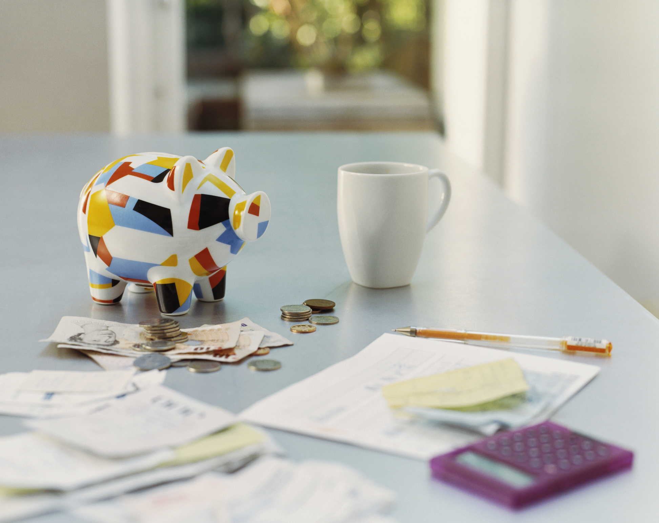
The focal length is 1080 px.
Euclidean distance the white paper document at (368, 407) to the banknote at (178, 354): 14.2 centimeters
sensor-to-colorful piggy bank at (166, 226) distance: 75.3 centimeters
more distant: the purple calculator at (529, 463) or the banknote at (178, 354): The banknote
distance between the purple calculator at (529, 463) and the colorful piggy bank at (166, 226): 31.6 centimeters
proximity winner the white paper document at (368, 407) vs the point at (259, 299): The white paper document at (368, 407)
